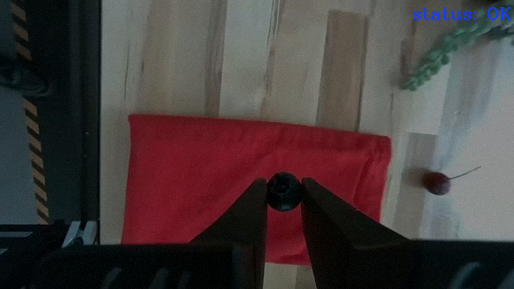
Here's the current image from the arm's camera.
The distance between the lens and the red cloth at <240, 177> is twenty-two centimetres.
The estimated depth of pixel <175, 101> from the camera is twenty-two centimetres.
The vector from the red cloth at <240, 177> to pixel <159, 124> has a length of eight centimetres.
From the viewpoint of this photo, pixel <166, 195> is twenty-one centimetres away.
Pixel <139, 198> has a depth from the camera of twenty-one centimetres.
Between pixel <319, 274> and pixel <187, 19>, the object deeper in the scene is pixel <187, 19>.
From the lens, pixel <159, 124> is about twenty-one centimetres away.
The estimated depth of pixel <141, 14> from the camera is twenty centimetres.
